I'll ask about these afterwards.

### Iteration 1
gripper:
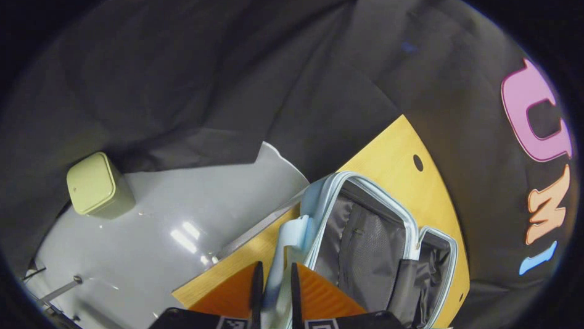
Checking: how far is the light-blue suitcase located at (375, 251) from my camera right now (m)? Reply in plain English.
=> Its depth is about 0.253 m.
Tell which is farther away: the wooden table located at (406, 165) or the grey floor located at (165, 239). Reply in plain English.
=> The grey floor, I'd say.
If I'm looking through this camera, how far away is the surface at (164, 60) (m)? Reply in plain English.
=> Somewhere near 0.325 m.

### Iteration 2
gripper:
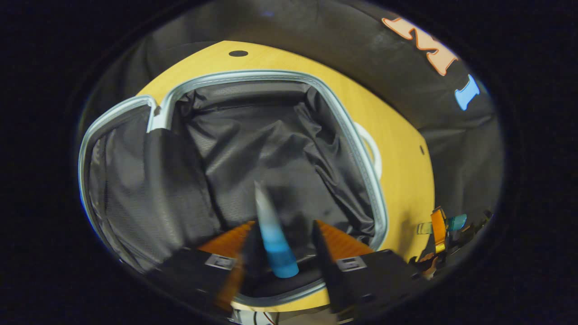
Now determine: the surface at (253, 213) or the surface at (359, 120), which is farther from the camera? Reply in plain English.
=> It's the surface at (359, 120).
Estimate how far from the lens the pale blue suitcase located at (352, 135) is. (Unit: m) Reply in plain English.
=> Roughly 0.181 m.
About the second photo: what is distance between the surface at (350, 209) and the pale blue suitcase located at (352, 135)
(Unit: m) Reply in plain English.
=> roughly 0.120 m

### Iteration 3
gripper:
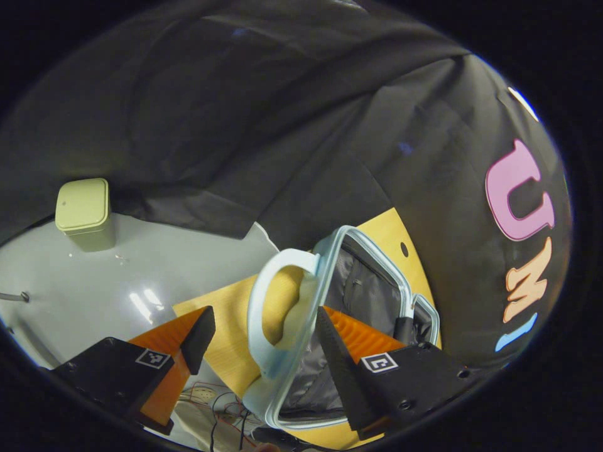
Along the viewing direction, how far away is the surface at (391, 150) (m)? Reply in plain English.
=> Somewhere near 0.654 m.
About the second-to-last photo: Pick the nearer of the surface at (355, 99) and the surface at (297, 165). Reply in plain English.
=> I'd say the surface at (297, 165).
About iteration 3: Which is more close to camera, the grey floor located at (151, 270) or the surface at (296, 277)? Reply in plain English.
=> That would be the surface at (296, 277).
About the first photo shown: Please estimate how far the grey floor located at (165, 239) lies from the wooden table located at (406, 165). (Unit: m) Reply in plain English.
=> 0.934 m or so.
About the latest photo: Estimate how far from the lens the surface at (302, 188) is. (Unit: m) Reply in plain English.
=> Somewhere near 0.913 m.
